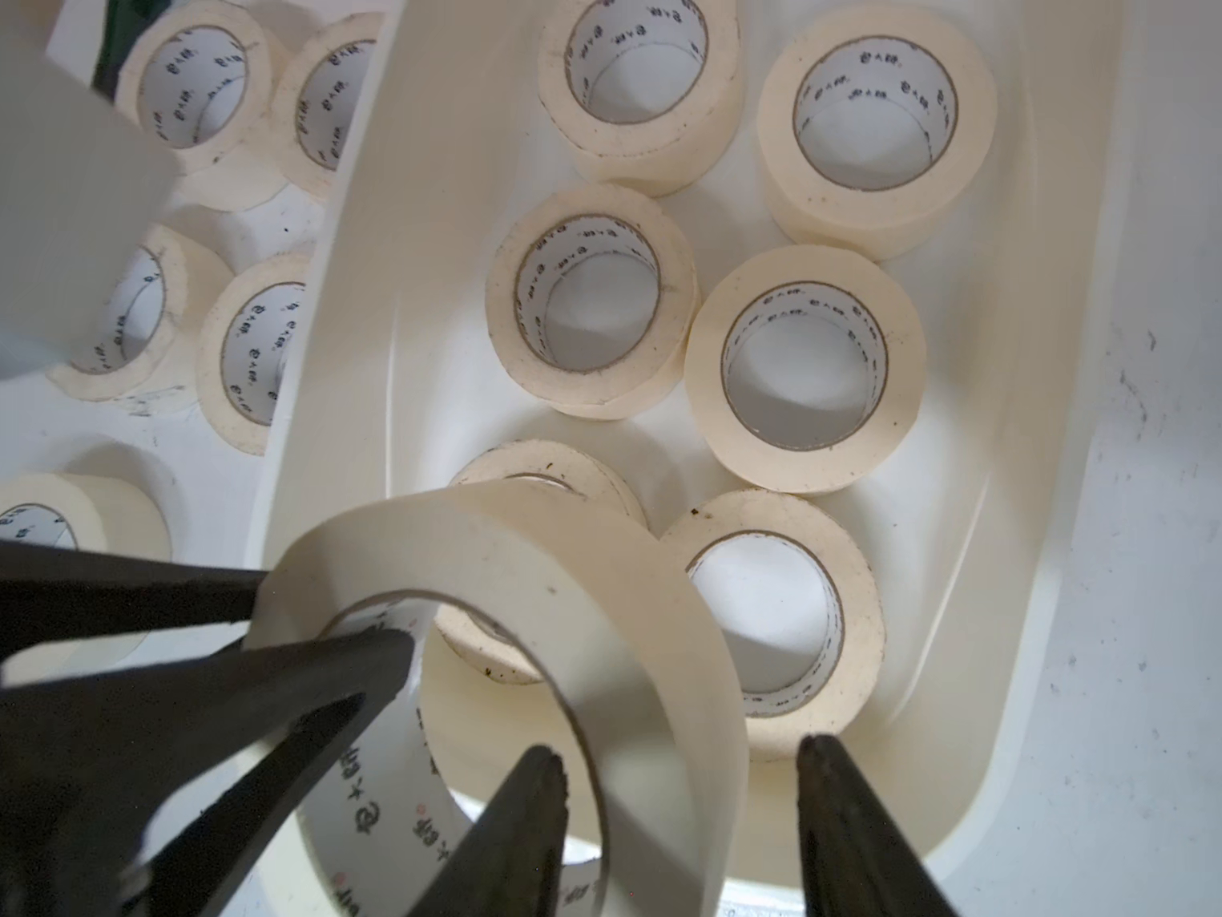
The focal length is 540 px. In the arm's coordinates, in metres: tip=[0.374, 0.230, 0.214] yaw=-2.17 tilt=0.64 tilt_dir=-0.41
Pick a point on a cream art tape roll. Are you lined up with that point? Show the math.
Cream art tape roll: pixel (871, 54)
Where the gripper would land, going straight down: (671, 780)
Offset right in the image ≈ 0.084 m
Offset up in the image ≈ 0.290 m
Image right, in the arm's axes = (cos(yaw), sin(yaw)) = (cos(-2.17), sin(-2.17)) = (-0.564, -0.826)
Image up, in the arm's axes = (-sin(yaw), cos(yaw)) = (0.826, -0.564)
Move = offset right × image right + offset up × image up = 0.084 × (-0.564, -0.826) + 0.290 × (0.826, -0.564) = (0.192, -0.233) m
New position = tip + move = (0.374, 0.230) + (0.192, -0.233) = (0.566, -0.003) m
Length of the move = √(0.192² + (-0.233)²) = 0.302 m
Lined up (within 0.02 m)? 0.302 ≥ 0.02, so no
